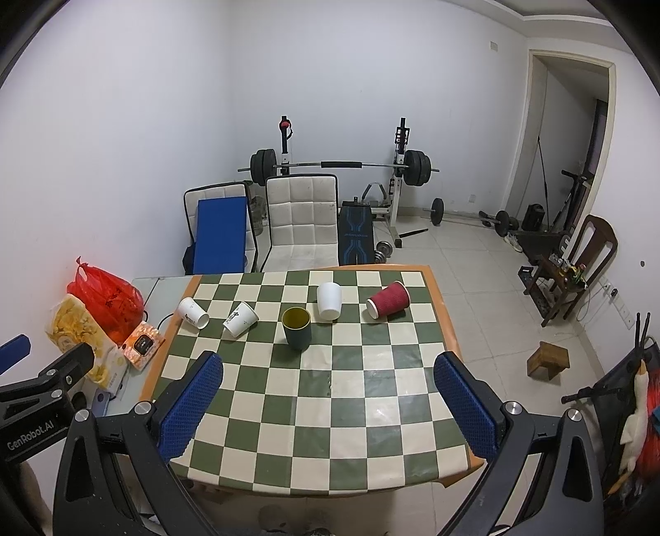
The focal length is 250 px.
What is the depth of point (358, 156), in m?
2.128
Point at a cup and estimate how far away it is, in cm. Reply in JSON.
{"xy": [296, 320], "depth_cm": 60.9}
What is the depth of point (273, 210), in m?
1.321
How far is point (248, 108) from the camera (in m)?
1.765
